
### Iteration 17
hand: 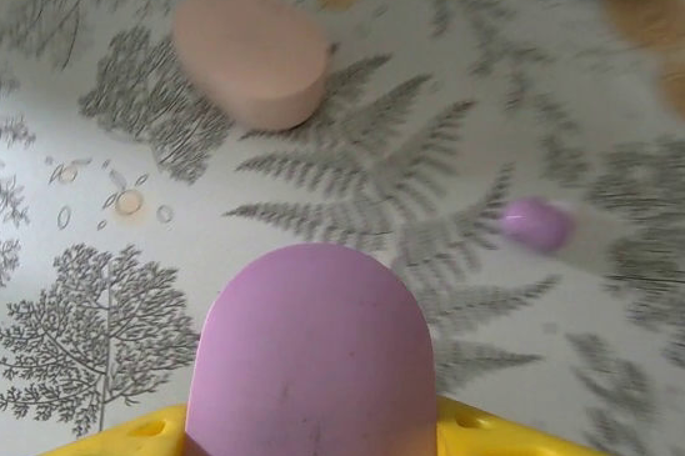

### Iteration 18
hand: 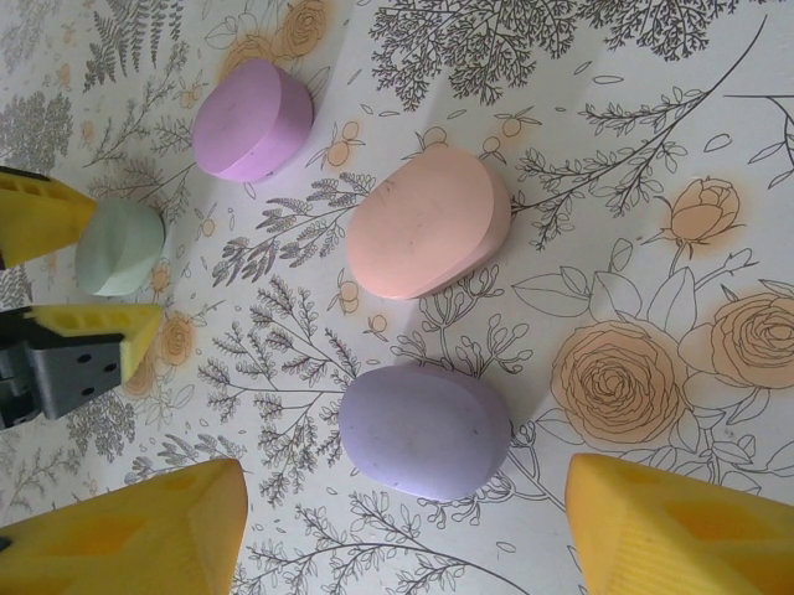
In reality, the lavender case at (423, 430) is 0.043 m wide.
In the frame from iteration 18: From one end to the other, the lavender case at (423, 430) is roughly 0.060 m.
